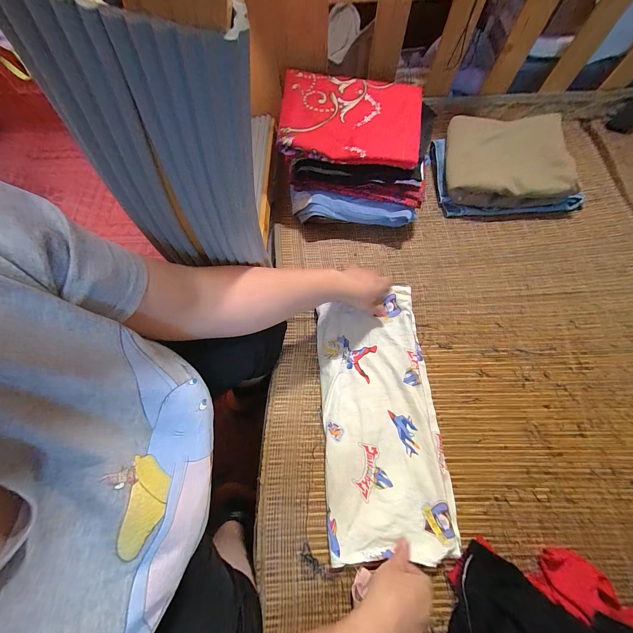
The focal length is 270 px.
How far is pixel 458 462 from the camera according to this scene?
1.428 ft

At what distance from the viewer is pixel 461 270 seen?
54.5cm

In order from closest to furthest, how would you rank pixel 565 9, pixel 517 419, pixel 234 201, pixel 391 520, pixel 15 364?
pixel 15 364, pixel 234 201, pixel 391 520, pixel 517 419, pixel 565 9

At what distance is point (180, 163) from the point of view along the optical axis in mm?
223

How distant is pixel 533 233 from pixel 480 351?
0.29 metres

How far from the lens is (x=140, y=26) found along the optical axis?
5.65 inches

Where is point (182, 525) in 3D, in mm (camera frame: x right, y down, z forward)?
(-113, 177, 227)

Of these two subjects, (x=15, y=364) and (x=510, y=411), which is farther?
(x=510, y=411)

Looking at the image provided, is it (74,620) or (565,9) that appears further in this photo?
(565,9)

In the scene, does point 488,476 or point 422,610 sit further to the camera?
point 488,476

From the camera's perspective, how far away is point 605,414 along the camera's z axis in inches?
17.37

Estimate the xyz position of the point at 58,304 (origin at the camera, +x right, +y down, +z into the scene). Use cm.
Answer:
(-17.3, -0.8, 18.1)

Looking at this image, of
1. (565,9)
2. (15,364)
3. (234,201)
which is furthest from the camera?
(565,9)

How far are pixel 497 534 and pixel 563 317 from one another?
0.39 m

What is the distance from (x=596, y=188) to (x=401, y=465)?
708mm

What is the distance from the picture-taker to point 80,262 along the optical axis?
0.19m

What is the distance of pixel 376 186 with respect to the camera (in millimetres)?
501

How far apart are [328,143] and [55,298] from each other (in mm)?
459

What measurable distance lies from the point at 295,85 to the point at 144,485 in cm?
63.9

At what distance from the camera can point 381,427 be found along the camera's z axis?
444mm

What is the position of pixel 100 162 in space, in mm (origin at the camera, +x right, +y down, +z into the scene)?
(-175, -125, 218)

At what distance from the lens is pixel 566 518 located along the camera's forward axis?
1.314 ft

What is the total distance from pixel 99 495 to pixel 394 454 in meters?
0.38
